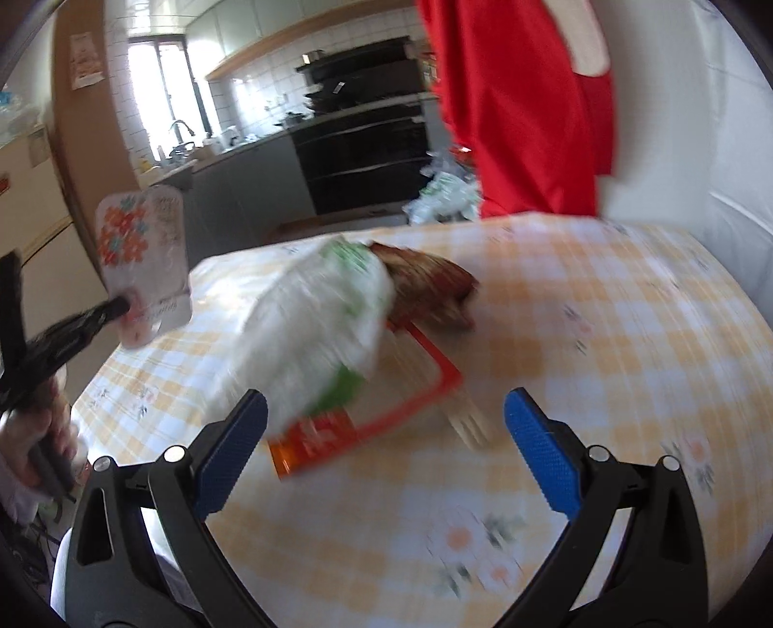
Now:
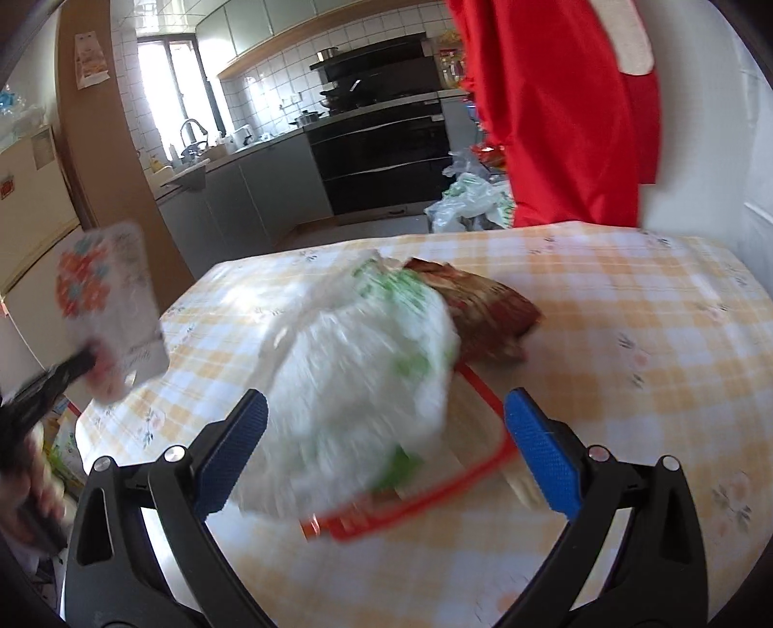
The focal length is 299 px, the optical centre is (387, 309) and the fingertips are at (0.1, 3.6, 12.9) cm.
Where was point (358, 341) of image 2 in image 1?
[319, 295]
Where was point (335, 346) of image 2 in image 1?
[301, 300]
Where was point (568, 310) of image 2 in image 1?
[517, 286]
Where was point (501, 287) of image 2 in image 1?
[446, 262]
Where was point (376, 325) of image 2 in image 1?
[333, 284]
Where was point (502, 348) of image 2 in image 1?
[443, 310]
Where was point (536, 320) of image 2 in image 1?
[474, 287]
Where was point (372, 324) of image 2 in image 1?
[331, 284]
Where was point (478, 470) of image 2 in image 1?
[415, 402]
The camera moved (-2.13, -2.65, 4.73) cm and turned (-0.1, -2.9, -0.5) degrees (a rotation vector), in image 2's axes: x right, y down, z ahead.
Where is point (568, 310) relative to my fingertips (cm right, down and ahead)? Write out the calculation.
In image 1: (517, 286)
Lens distortion: too large to triangulate
Estimated depth ≈ 28.0 cm
Right of the camera ≈ 19.5 cm
Down from the camera ≈ 0.1 cm
Offset = (right, down, depth) - fingertips = (19.5, 0.1, 28.0) - (0.1, 3.6, 12.9) = (19.4, -3.5, 15.1) cm
Between the fingers? no
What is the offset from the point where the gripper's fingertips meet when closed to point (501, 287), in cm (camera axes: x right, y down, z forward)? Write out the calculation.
In image 1: (446, 262)
Lens distortion: too large to triangulate
Estimated depth ≈ 20.8 cm
Right of the camera ≈ 8.3 cm
Down from the camera ≈ -1.6 cm
Offset = (right, down, depth) - fingertips = (8.3, -1.6, 20.8) - (0.1, 3.6, 12.9) = (8.2, -5.2, 7.9) cm
Between the fingers? no
